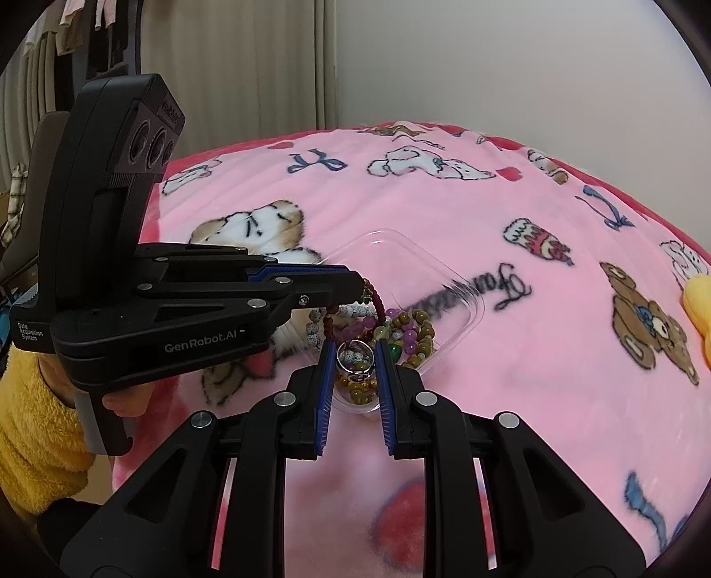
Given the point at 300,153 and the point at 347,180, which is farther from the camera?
the point at 300,153

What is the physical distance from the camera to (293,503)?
0.120 metres

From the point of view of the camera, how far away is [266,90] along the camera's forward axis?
1.447 metres

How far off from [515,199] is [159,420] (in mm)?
578

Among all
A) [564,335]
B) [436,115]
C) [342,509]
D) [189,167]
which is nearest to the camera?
[342,509]

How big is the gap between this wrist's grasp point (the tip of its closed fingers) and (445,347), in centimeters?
10.1

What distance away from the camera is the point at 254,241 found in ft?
1.018

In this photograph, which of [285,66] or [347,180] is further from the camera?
[285,66]

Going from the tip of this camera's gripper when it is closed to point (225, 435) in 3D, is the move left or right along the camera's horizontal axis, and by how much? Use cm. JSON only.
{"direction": "left", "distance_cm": 4.0}

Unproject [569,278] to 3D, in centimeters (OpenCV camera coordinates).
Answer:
(25.4, -0.3, 25.0)

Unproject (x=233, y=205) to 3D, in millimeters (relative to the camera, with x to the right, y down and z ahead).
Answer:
(-190, -118, 386)

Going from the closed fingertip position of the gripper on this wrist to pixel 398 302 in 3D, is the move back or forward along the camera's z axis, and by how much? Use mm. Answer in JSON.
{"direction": "forward", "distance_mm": 111}

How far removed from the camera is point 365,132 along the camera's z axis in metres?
0.817

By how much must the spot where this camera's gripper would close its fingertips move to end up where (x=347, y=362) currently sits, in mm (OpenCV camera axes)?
(-5, 5, 6)

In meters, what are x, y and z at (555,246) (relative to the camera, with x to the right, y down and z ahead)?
(0.277, -0.048, 0.300)

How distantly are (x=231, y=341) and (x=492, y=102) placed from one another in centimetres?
143.0

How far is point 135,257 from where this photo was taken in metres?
0.112

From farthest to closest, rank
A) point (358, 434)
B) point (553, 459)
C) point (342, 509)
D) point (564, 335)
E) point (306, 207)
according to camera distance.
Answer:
point (306, 207) > point (564, 335) > point (358, 434) > point (342, 509) > point (553, 459)

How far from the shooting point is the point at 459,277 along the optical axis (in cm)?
26.2

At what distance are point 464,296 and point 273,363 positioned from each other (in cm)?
17.7

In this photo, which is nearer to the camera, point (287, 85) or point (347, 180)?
point (347, 180)

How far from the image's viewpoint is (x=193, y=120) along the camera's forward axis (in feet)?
4.226

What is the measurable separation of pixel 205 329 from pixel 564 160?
1.316 m

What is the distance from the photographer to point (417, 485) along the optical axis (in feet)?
0.413

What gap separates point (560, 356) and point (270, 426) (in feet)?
0.767

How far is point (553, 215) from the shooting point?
374mm

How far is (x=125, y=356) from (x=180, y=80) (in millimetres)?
1877
